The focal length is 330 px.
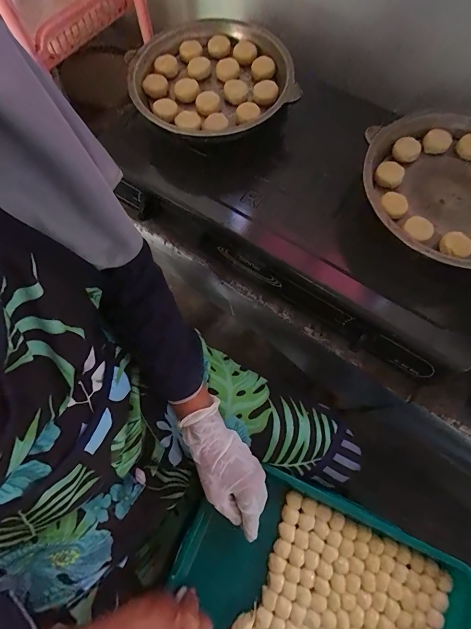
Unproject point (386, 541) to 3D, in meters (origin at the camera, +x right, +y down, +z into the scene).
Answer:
(0.204, 0.306, 0.445)

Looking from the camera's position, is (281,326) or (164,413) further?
(281,326)

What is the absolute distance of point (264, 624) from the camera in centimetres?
41.4

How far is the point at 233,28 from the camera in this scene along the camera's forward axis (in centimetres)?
54.9

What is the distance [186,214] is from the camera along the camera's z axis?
549 millimetres

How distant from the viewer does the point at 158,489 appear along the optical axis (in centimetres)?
42.9

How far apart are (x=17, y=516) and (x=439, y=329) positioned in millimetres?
529

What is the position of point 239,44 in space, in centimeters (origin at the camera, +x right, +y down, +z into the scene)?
(0.7, -45.9, 56.2)

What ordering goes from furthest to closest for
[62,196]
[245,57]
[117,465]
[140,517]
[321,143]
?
[321,143], [245,57], [140,517], [117,465], [62,196]

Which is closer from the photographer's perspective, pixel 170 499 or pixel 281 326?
pixel 170 499

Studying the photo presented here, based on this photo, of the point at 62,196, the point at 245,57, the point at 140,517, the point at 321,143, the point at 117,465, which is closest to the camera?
the point at 62,196

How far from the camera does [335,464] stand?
17.78 inches

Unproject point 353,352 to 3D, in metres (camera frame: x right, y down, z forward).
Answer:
(0.193, 0.063, 0.542)

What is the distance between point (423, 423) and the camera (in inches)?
21.63

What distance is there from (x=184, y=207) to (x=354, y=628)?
629 millimetres

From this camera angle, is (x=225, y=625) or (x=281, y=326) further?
(x=281, y=326)

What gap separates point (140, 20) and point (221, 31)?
217 millimetres

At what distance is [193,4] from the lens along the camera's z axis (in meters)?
0.73

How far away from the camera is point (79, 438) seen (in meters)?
0.32

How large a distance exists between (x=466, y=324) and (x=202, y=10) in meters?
0.84

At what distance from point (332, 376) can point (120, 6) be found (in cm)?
80.9

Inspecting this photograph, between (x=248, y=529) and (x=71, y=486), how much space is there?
0.704 ft

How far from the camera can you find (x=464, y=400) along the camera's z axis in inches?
19.27
